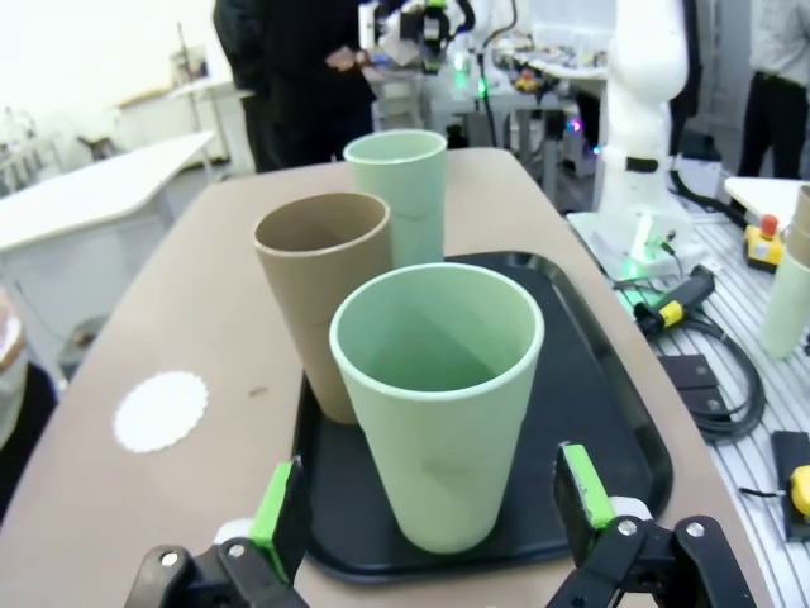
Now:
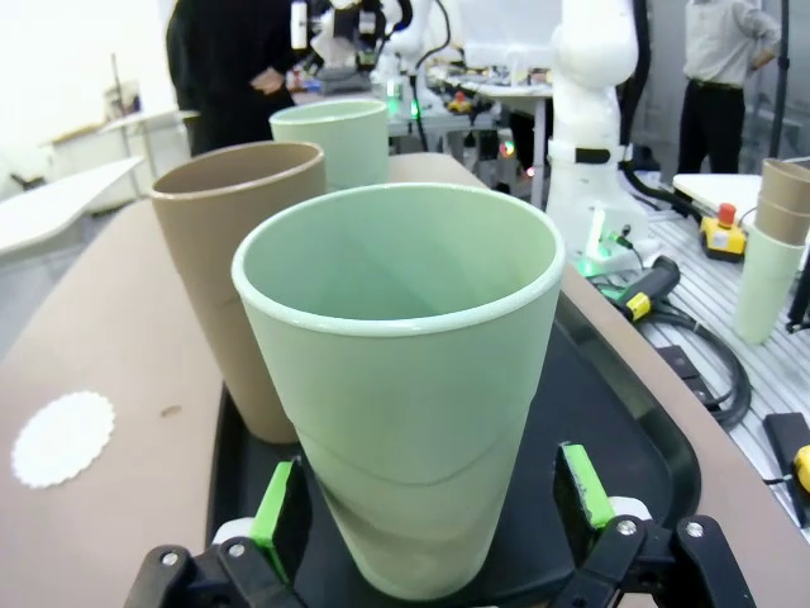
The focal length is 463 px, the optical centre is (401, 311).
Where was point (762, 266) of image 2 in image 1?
[788, 287]
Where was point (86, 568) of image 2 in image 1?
[185, 518]
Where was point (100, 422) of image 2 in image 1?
[195, 399]
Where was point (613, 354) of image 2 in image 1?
[622, 371]
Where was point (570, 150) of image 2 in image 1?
[621, 157]
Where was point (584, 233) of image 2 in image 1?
[630, 237]
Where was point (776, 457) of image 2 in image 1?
[776, 472]
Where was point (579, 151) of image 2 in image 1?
[629, 159]
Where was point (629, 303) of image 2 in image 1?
[662, 311]
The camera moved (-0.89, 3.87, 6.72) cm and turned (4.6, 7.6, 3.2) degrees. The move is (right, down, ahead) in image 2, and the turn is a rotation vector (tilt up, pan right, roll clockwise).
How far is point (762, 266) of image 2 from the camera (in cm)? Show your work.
Match in image 1: (788, 287)
Lens distortion: too large to triangulate
Estimated depth ≈ 46.3 cm
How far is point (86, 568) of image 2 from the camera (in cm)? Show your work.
Match in image 1: (185, 518)
Lens distortion: too large to triangulate
Estimated depth ≈ 18.5 cm
